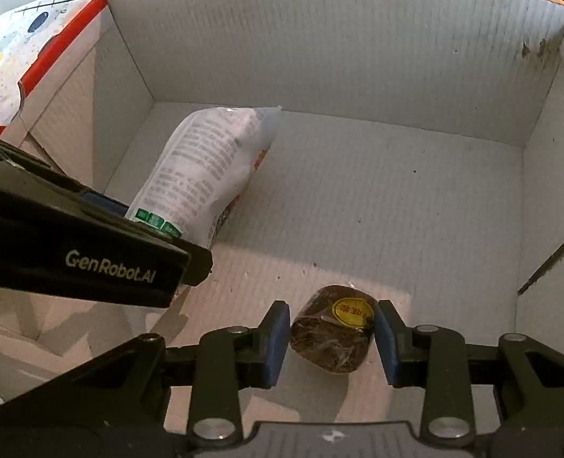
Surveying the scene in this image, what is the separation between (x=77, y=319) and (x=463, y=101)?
258mm

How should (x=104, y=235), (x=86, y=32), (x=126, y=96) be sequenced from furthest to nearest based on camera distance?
(x=126, y=96) → (x=86, y=32) → (x=104, y=235)

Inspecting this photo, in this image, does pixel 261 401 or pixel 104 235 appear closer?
pixel 104 235

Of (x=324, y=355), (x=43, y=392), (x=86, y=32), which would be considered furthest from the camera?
(x=86, y=32)

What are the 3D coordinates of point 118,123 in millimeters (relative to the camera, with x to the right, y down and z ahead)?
(-116, -72, 259)

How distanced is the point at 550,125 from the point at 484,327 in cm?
10.6

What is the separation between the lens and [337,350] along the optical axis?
0.137 metres

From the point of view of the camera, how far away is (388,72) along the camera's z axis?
20.3 cm

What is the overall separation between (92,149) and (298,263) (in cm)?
15.5

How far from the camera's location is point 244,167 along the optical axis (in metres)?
0.192

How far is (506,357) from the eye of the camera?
73mm

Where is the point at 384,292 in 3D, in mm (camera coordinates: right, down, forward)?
(50, 32, 191)

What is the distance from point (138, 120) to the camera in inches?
11.01

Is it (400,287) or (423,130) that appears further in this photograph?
(423,130)

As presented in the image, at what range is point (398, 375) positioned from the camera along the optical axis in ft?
0.299

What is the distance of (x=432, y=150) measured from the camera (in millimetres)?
223

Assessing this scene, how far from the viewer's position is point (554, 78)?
15.6 cm

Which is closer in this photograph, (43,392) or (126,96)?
(43,392)

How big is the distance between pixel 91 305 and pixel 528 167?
26.5 cm

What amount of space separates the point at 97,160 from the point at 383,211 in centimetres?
18.7

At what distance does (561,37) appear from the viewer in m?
0.139

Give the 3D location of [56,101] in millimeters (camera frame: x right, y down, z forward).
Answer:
(-134, -72, 199)

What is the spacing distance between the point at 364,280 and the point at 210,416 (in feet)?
0.473
